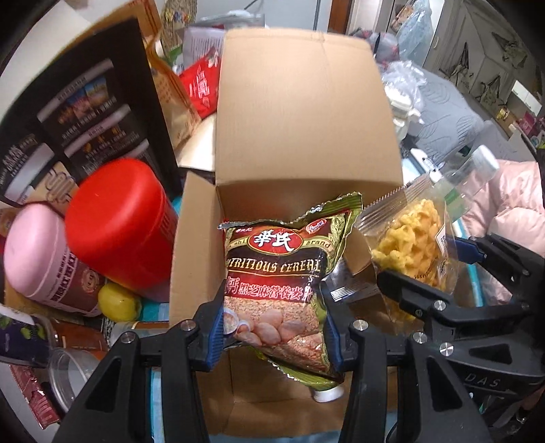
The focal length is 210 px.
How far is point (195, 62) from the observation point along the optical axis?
27.5cm

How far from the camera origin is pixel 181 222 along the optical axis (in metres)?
0.15

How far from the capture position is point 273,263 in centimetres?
8.9

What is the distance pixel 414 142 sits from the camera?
45.3cm

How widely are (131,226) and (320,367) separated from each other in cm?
14.2

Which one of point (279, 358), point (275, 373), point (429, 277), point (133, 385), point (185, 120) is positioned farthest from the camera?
point (185, 120)

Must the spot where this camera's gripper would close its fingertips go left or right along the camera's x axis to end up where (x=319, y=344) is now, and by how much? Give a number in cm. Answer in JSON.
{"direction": "right", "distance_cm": 2.0}

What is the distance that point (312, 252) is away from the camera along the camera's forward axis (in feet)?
0.29

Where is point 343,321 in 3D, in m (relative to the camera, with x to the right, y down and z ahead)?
(0.030, 0.038, 0.078)

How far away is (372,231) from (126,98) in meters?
0.23

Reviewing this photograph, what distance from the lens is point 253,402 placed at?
178 millimetres

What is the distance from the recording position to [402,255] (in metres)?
0.10

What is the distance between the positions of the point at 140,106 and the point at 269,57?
17.0cm

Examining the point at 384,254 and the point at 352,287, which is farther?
the point at 352,287

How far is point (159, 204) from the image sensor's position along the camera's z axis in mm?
146

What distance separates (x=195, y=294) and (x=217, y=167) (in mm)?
129

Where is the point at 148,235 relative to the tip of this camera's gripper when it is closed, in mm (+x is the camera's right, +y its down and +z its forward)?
(-91, -31, 5)

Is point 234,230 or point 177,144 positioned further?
point 177,144

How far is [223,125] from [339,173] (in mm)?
137

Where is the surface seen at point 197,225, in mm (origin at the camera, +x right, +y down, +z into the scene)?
(-62, -5, 169)

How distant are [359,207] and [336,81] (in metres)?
0.22

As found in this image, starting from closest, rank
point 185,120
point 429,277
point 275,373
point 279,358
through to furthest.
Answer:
point 279,358 → point 429,277 → point 275,373 → point 185,120

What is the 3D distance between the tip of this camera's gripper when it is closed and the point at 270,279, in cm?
4.7

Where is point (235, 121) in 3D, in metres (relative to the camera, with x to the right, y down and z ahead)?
(-0.039, -0.118, 0.203)

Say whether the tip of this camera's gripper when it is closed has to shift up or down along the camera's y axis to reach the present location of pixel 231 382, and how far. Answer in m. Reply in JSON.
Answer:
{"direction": "down", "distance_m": 0.136}

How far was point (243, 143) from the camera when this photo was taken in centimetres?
20.5

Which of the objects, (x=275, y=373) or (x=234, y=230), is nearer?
(x=234, y=230)
